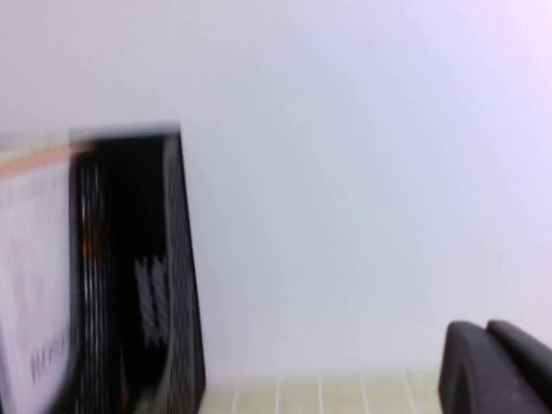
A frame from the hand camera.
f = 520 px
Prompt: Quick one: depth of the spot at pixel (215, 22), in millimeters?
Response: Estimated at 519 millimeters.

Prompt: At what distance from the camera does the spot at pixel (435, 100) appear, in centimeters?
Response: Looks like 52.9 centimeters.

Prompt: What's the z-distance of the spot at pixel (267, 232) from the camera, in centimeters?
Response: Roughly 56.3 centimeters from the viewpoint.

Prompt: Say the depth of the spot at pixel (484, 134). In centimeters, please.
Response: Looks like 53.5 centimeters.

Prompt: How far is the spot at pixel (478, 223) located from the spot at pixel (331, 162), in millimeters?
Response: About 168 millimeters, straight-line.

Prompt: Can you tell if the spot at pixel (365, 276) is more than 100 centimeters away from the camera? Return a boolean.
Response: False

